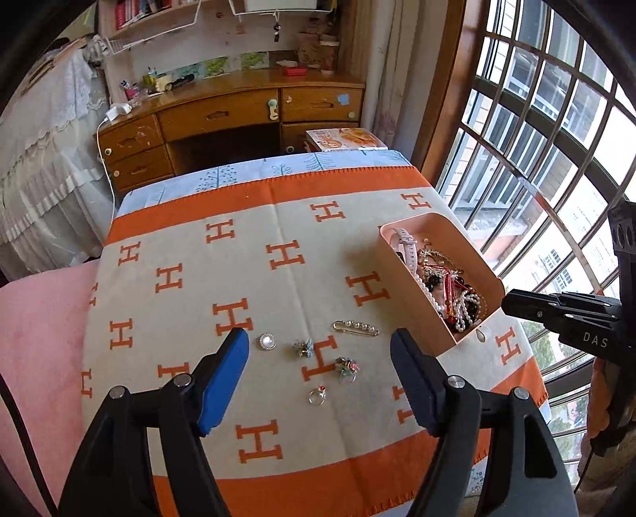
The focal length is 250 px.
Question: Distance of the pearl safety pin @ (x=355, y=327) relative to the cloth @ (x=246, y=246)?
Answer: 18.8 cm.

Question: What's the distance from my viewpoint to the round pearl brooch @ (x=267, y=341)?
Answer: 26.1 cm.

Question: How far is the wooden desk @ (x=239, y=115) away from the food carton @ (x=345, y=139)?
Answer: 43.0 cm.

